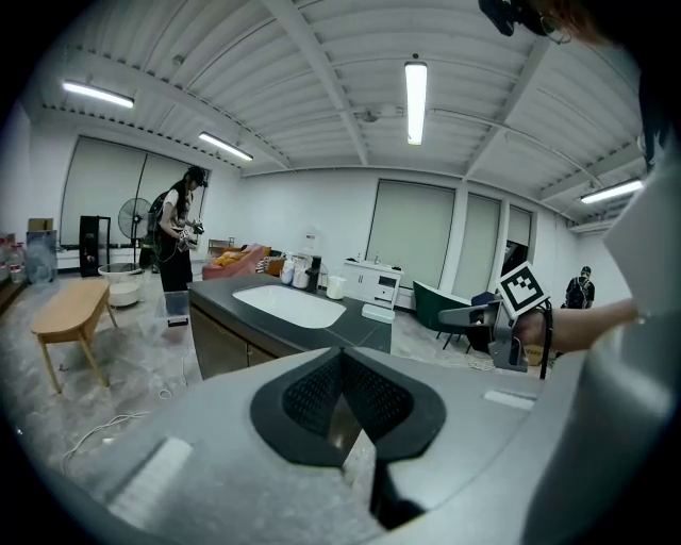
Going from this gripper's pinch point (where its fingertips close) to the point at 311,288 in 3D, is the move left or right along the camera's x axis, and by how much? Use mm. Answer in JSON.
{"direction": "left", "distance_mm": 148}

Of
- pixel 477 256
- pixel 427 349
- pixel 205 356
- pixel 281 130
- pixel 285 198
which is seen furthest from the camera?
pixel 285 198

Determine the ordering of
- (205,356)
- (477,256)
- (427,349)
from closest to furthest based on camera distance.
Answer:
(205,356) < (427,349) < (477,256)

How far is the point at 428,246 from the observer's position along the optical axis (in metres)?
2.927

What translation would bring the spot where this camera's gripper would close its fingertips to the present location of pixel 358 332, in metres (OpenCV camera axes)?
(0.047, 0.131, 0.348)

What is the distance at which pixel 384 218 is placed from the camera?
3148mm

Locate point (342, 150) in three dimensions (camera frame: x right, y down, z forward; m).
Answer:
(0.048, -2.370, 2.729)

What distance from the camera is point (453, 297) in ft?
7.759

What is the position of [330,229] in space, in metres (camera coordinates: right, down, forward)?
(-0.200, -0.894, 3.390)

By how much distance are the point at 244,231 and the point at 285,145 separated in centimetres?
263.6

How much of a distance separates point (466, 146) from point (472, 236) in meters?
1.683

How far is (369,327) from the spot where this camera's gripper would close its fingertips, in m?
0.424

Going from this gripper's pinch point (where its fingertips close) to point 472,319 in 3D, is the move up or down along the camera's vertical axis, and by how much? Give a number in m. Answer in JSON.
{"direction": "down", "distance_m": 0.033}

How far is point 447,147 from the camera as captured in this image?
6.282 feet

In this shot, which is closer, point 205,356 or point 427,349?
point 205,356

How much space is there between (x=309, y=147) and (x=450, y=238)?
3.328 m

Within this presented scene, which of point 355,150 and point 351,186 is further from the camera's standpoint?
point 351,186

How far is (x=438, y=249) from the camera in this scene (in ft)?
9.416

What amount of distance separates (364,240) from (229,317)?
3.023 m

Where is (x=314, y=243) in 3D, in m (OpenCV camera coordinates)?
(-0.545, -0.596, 3.408)

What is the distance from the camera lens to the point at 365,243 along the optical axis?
321.7 cm

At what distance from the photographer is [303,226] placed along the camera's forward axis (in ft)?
11.699

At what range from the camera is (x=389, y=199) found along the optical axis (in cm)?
308.1

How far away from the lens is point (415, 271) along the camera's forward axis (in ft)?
9.945

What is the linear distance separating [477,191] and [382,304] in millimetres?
2933

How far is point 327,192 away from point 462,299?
3433 millimetres

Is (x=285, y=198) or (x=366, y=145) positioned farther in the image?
(x=285, y=198)
